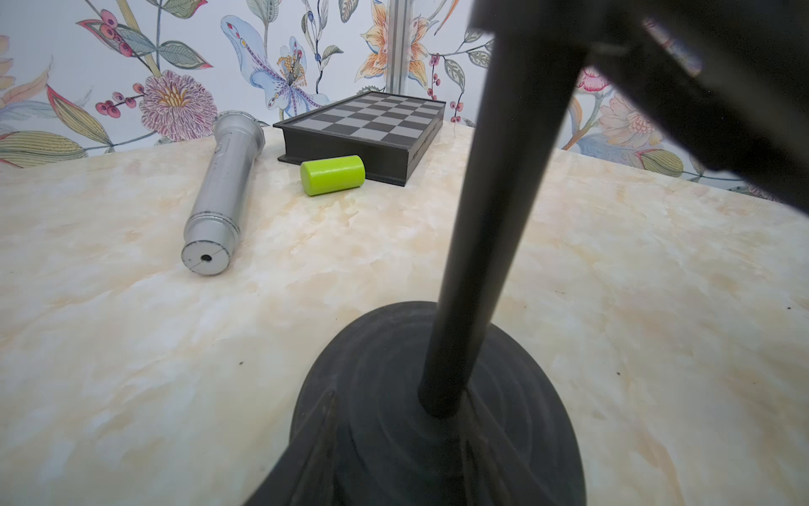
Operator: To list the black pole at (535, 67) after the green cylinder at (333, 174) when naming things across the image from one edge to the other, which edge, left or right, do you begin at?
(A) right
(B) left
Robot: (B) left
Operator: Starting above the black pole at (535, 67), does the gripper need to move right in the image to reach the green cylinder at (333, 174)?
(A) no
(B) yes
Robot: (A) no
